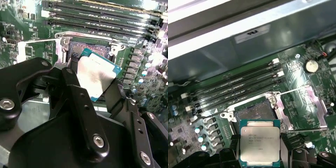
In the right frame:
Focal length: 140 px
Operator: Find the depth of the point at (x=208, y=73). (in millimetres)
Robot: 200
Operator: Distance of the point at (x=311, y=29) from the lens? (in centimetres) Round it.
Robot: 17
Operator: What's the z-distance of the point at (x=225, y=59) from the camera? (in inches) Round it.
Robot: 6
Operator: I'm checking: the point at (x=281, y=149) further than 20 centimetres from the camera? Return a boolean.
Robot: false
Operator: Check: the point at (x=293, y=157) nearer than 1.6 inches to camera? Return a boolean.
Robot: false
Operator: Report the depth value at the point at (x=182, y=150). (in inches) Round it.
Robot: 8
